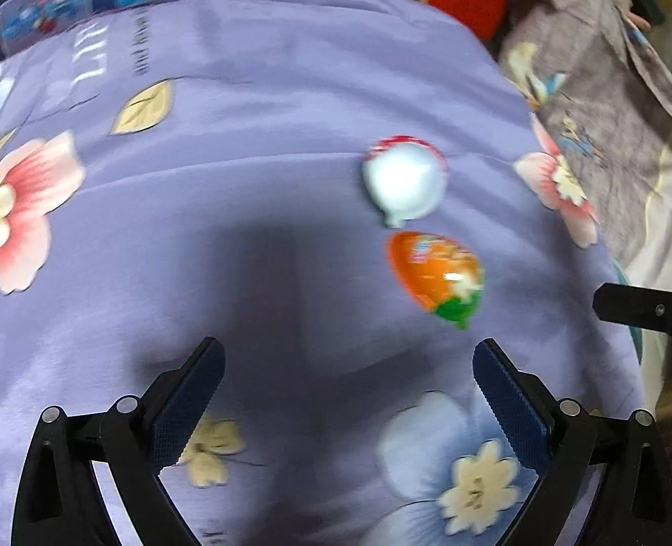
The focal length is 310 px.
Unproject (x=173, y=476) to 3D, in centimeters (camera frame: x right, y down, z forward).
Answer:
(-7.6, 9.5, 10.6)

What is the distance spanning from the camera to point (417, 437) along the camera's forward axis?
5.66 inches

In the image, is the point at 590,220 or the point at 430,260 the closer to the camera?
the point at 430,260

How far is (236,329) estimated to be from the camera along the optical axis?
0.144m

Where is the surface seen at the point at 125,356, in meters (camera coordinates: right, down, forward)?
(-0.103, 0.042, 0.121)

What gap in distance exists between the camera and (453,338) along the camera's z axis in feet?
0.569

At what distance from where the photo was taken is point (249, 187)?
0.577ft

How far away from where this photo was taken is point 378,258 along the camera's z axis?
0.182 meters

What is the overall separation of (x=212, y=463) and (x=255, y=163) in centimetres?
17.1

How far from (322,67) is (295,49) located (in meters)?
0.036

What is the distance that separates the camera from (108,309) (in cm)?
12.7

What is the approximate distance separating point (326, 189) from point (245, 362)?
114 millimetres

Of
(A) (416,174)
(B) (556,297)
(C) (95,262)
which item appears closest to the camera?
(C) (95,262)

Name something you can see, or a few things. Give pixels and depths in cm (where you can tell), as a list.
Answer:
- white egg-shaped half shell (405, 184): 17.6 cm
- grey-lilac printed sheet (623, 101)
- purple flowered cloth (266, 212): 17.3 cm

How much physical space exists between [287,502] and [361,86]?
0.300m

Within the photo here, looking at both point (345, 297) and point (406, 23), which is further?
point (406, 23)

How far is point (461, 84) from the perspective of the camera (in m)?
0.271

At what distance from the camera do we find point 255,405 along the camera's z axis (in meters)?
0.131
